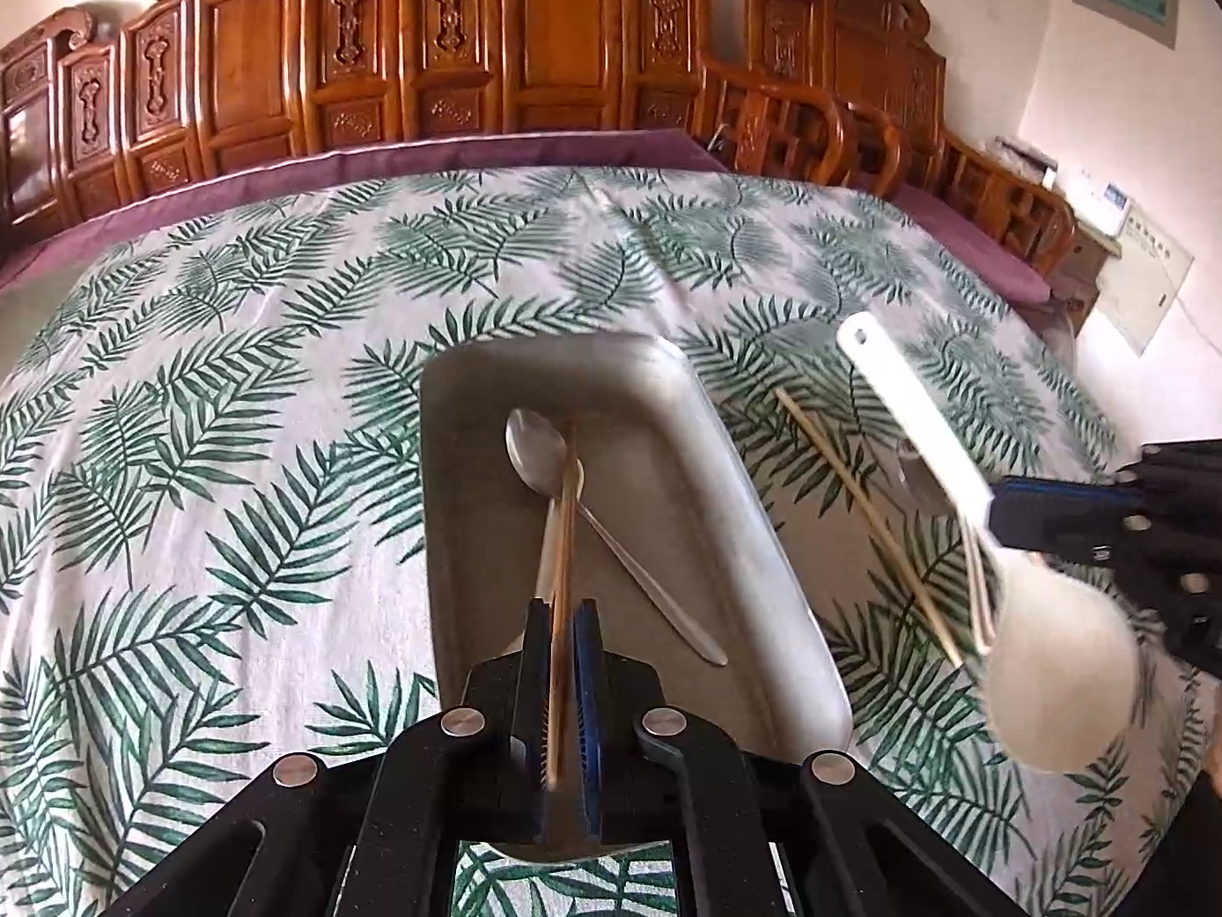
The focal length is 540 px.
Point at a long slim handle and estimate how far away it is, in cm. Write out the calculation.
Pixel: (688, 627)
Edge pixels: (591, 527), (724, 665)
Span in pixels = √((724 - 591)² + (665 - 527)²) = 192 px
Physical span ≈ 8.3 cm
Distance = focal length · physical span / span in pixels = 540 · 8.3 / 192 = 23.3 cm
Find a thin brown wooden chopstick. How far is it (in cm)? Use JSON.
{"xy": [883, 536], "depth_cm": 24.6}
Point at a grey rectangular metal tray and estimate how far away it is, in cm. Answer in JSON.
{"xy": [668, 484], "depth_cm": 25.9}
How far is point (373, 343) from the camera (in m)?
0.319
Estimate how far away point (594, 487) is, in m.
0.254
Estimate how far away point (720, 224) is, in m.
0.473
